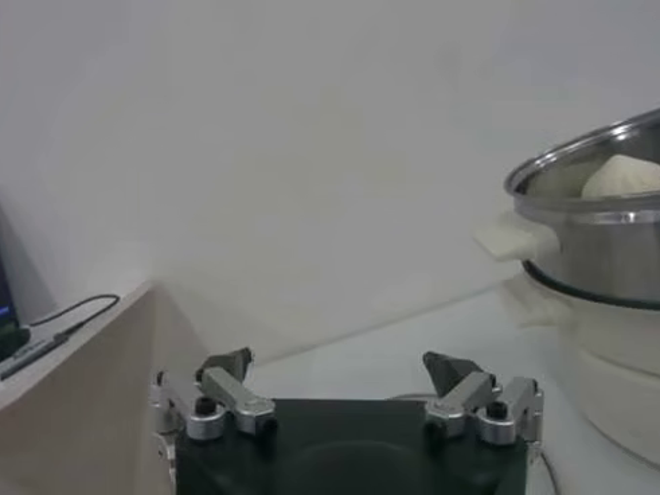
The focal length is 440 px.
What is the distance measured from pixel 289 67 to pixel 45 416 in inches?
29.94

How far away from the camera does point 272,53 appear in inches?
24.82

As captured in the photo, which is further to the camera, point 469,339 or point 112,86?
point 112,86

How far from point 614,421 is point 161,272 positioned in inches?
24.85

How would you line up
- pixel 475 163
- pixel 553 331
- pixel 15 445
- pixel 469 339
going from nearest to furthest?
pixel 553 331, pixel 469 339, pixel 475 163, pixel 15 445

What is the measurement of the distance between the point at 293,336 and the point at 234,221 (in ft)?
0.694

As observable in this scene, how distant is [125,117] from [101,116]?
0.129ft

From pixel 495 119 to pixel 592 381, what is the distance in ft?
1.324

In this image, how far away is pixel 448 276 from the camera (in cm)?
68.5

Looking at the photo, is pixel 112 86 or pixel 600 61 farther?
pixel 112 86

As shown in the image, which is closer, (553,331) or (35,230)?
(553,331)

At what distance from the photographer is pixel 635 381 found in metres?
0.301

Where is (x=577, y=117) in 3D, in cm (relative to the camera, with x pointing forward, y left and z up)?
(61.7, -34.3, 18.0)

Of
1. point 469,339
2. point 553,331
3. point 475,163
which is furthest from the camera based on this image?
point 475,163

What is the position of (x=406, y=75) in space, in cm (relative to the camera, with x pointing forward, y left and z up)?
(62.3, -10.7, 24.1)

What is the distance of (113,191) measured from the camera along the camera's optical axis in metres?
0.695

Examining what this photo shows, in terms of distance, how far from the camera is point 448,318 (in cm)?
65.3

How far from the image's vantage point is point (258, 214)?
2.247ft

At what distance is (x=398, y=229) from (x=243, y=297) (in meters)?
0.271

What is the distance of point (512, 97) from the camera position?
2.027 feet

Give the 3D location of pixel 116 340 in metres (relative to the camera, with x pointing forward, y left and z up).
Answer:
(0.754, 0.370, -0.161)

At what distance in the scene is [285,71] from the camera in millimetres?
635

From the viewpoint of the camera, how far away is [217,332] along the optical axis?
2.421ft
